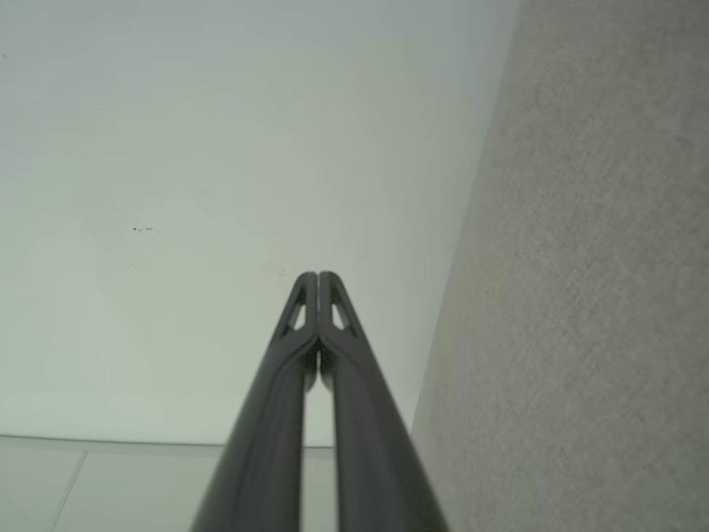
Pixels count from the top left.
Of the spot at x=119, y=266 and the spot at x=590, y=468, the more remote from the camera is the spot at x=119, y=266.
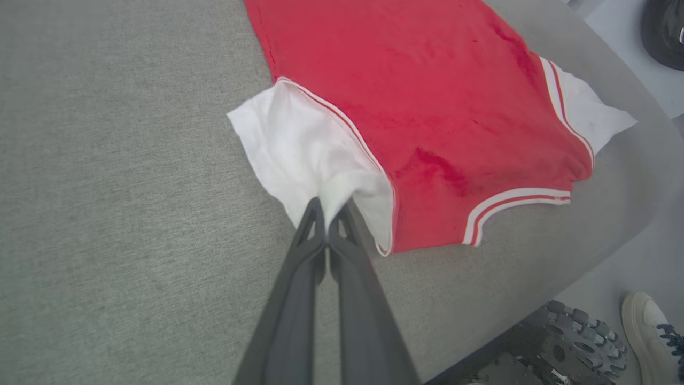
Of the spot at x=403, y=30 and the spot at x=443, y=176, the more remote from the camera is the spot at x=403, y=30.
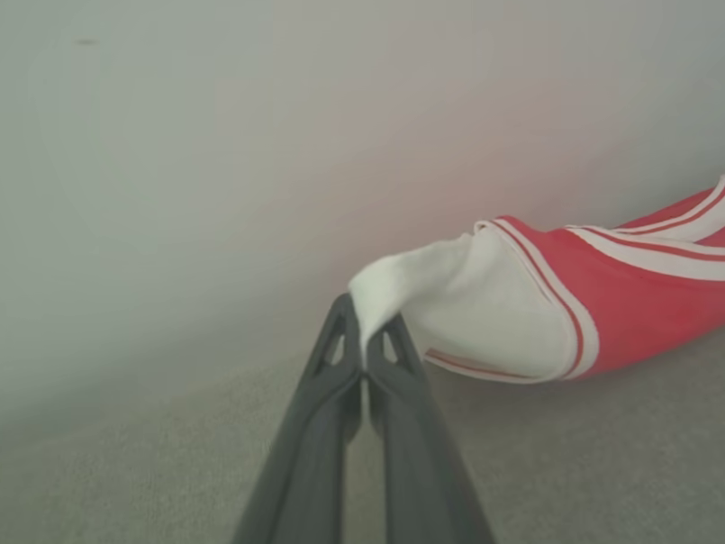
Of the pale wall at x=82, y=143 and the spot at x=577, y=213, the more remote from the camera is the spot at x=577, y=213.
